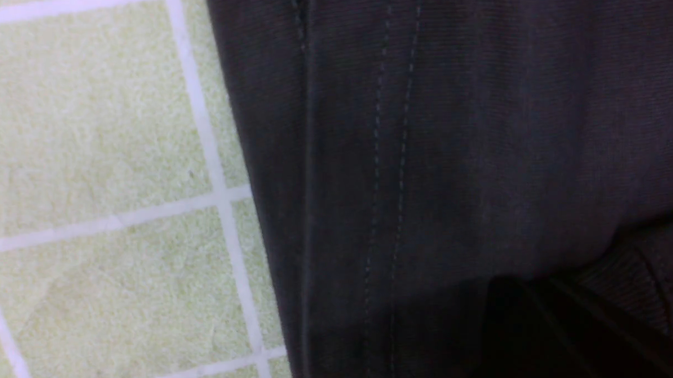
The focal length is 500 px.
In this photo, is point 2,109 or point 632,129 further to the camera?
point 632,129

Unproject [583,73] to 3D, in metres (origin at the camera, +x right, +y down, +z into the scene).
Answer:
(0.052, -0.024, 0.107)

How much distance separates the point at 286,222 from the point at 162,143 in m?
0.029

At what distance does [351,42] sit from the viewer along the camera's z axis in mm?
97

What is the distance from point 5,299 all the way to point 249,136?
0.059 metres

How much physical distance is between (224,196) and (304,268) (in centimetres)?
2.3

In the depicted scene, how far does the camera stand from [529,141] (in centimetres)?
10.7

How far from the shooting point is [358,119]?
0.101m

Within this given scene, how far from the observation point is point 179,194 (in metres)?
0.101

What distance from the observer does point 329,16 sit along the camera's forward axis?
0.314 ft

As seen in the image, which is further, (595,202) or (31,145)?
(595,202)

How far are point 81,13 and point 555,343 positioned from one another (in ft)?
0.336

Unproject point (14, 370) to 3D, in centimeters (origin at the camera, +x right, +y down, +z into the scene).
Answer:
(-6.7, 3.8, 10.5)

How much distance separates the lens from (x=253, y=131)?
0.099 metres

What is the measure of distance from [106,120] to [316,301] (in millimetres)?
55

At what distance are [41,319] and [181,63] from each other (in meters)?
0.060

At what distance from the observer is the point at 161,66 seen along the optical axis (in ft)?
0.305

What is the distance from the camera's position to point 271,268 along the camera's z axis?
0.107 m

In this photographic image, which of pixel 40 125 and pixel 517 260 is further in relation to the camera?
pixel 517 260

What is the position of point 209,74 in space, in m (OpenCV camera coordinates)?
(-0.024, -0.022, 0.095)

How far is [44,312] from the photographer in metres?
0.102
